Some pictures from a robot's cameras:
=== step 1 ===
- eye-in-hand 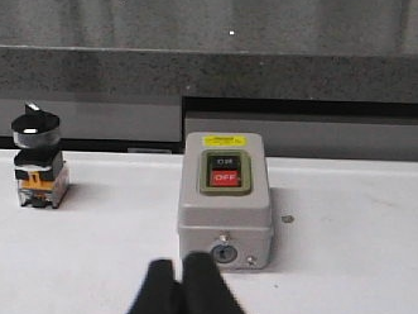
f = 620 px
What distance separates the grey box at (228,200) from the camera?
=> approx. 38.4 cm
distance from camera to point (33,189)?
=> approx. 45.1 cm
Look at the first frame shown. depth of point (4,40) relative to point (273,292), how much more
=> approx. 11.7 cm
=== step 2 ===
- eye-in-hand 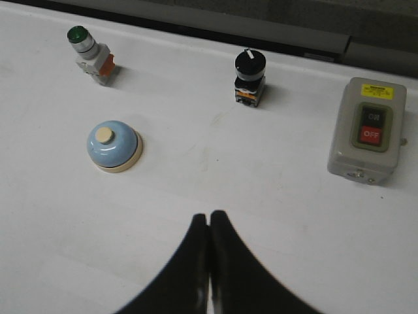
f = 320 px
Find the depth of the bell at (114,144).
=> approx. 36.9 cm
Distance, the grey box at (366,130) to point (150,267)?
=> approx. 26.2 cm
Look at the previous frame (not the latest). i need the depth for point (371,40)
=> approx. 51.7 cm
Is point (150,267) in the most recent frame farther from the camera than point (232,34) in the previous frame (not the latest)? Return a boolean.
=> false
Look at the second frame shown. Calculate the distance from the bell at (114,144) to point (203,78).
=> approx. 15.2 cm
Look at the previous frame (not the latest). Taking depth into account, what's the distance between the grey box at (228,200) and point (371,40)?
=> approx. 21.8 cm
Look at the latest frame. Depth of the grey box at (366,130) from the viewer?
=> approx. 32.2 cm
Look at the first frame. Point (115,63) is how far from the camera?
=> approx. 49.3 cm
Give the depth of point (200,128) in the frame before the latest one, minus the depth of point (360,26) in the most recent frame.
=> 18.3 cm
